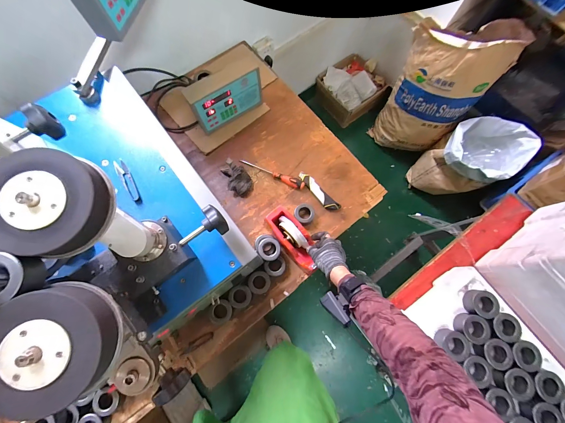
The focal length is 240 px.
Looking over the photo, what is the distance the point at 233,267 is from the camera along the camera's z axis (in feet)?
1.700

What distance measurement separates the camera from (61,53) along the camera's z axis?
610 millimetres

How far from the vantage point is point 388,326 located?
389mm

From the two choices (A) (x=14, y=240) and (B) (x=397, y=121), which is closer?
(A) (x=14, y=240)

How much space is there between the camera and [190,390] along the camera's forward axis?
109.4 centimetres

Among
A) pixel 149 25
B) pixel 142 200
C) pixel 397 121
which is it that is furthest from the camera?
pixel 397 121

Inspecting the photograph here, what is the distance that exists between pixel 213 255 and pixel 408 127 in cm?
119.6

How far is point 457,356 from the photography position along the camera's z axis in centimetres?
53.9

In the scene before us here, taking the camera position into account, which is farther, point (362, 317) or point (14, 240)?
point (362, 317)

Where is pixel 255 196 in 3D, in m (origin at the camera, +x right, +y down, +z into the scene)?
(-0.085, -0.046, 0.757)

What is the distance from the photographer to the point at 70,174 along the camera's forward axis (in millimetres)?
302

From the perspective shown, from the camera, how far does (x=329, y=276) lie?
0.518m

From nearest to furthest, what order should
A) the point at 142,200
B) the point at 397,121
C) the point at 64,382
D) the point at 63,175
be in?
the point at 64,382
the point at 63,175
the point at 142,200
the point at 397,121

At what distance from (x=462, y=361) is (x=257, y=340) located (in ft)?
2.970

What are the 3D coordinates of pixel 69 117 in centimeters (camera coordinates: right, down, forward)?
(-46.4, -20.5, 52.7)

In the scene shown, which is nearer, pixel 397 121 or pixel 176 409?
pixel 176 409

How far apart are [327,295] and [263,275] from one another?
22.2 cm

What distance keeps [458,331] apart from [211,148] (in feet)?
2.743

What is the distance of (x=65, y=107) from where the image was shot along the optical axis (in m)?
0.528

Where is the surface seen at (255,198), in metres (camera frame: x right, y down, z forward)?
(-0.084, -0.042, 0.755)

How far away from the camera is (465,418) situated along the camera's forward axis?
9.16 inches

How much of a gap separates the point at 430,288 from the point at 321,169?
45.9cm

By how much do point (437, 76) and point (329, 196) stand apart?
2.578 ft
